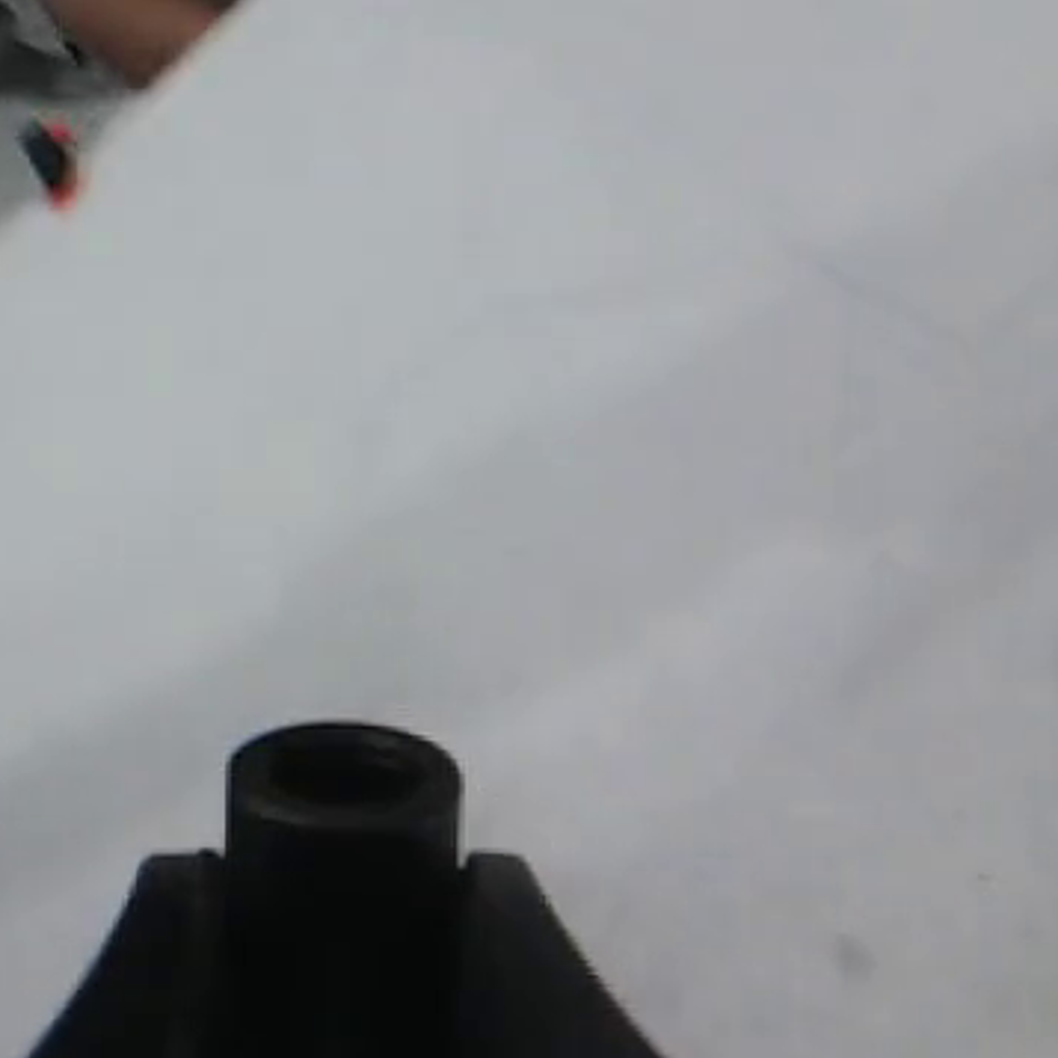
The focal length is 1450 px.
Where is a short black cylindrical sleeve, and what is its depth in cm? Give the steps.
Position in the image: (342, 982)
Endpoints: (216, 963), (455, 980)
Apparent size = sqrt((455 - 216)^2 + (980 - 963)^2) = 240 px
True size: about 1.7 cm
Distance = focal length * true size / apparent size = 1450 * 1.7 / 240 = 10.3 cm
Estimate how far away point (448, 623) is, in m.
0.356
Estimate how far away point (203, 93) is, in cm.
59.1
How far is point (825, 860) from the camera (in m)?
0.269
